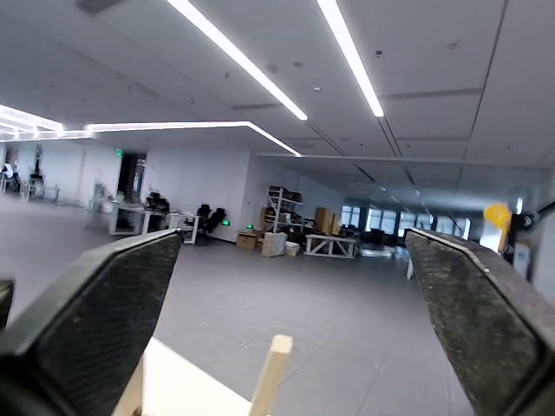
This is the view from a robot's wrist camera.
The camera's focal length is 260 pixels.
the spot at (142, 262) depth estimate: 7 centimetres.
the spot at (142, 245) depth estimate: 7 centimetres.
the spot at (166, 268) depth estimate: 9 centimetres.
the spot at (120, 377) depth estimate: 6 centimetres.
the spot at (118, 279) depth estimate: 6 centimetres.
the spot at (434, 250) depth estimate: 8 centimetres.
